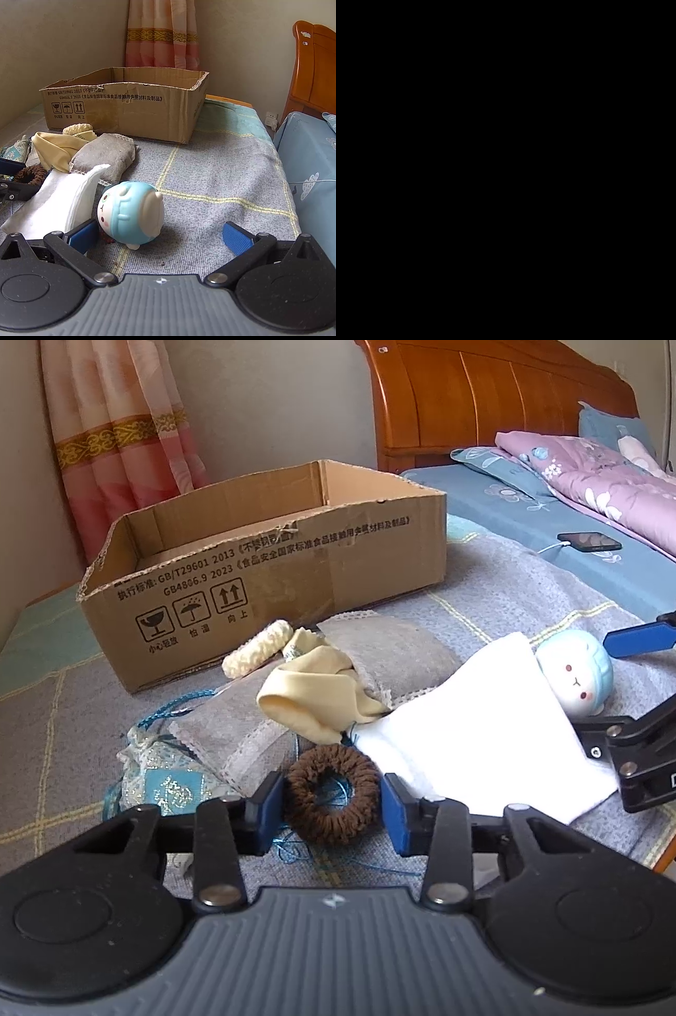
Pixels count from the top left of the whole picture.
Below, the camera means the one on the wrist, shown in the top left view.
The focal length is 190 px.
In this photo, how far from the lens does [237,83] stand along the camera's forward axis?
1116mm

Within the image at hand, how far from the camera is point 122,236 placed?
0.116m

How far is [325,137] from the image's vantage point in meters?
0.661

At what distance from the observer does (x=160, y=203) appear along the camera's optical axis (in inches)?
4.75

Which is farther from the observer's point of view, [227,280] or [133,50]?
[133,50]

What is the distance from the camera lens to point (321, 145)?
59.4 cm

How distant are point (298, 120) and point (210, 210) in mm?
930

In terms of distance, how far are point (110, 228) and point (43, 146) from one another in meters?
0.134

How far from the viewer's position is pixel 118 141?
234 mm

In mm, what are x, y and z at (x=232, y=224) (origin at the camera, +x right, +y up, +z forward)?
(47, -40, 131)

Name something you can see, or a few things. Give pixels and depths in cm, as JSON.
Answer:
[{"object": "blue-and-white round plush toy", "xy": [132, 210], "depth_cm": 11.3}]

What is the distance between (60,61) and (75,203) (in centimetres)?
56.6

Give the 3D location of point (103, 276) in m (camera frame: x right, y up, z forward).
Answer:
(-0.022, -0.037, 0.055)

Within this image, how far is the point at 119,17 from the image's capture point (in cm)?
66.2

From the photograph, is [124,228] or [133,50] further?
[133,50]

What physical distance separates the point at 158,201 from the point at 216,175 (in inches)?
4.39

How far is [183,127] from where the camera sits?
0.238 meters

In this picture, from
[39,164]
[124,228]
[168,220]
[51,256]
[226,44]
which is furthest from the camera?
[226,44]
